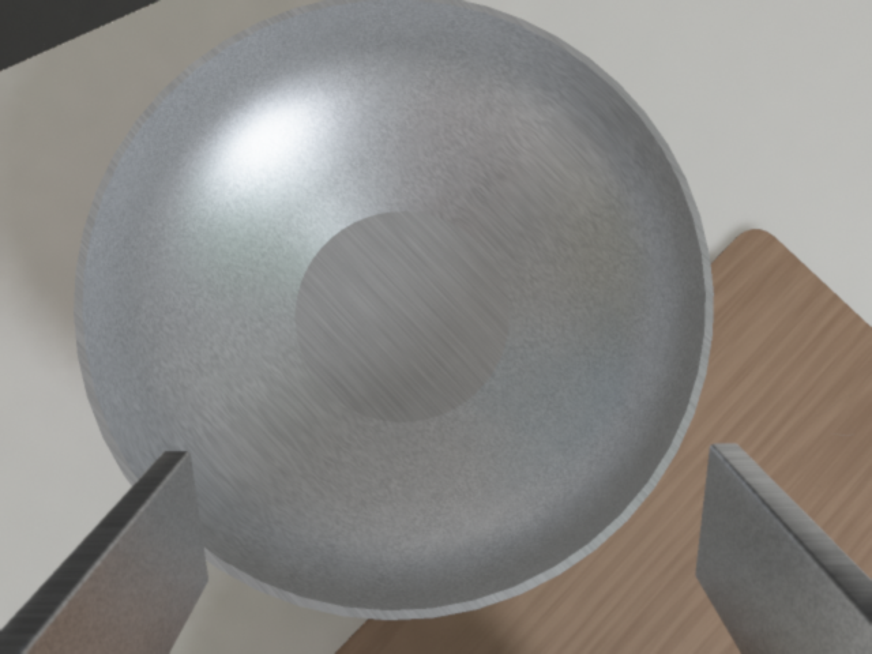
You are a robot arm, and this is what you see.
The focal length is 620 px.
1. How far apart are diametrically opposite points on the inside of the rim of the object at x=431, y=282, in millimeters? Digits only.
240
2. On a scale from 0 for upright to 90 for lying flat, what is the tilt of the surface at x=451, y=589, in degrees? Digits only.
13
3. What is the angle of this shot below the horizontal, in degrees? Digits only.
81
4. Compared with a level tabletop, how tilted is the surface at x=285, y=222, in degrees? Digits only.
29
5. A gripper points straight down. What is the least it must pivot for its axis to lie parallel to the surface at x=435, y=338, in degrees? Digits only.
90
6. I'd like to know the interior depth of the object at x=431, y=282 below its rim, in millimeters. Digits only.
73
